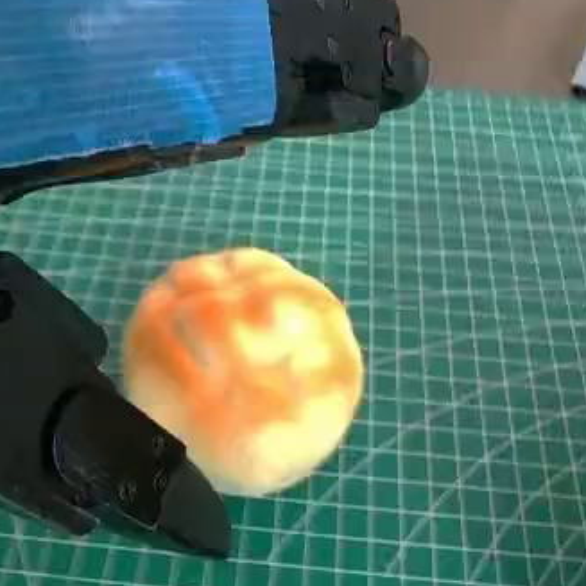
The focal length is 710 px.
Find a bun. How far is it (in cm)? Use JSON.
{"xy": [242, 368], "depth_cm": 19.5}
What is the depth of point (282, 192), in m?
0.302
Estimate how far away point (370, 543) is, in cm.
21.1
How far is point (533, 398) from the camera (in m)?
0.245
